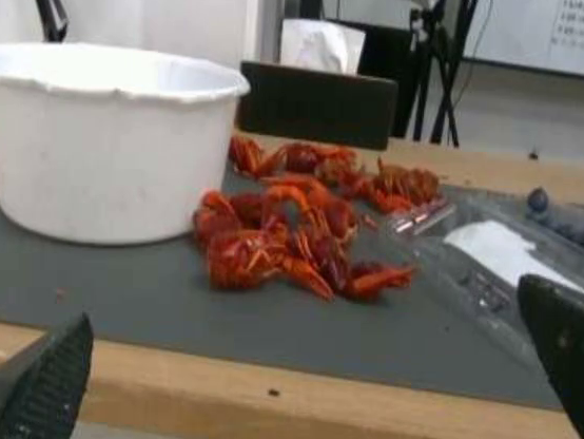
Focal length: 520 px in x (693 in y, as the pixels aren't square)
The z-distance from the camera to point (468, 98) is 292.7 centimetres.
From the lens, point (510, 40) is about 261.1 centimetres away.
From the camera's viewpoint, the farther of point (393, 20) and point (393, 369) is point (393, 20).
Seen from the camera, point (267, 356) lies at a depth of 28.7 centimetres.
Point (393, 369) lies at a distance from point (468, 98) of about 283.8 centimetres.
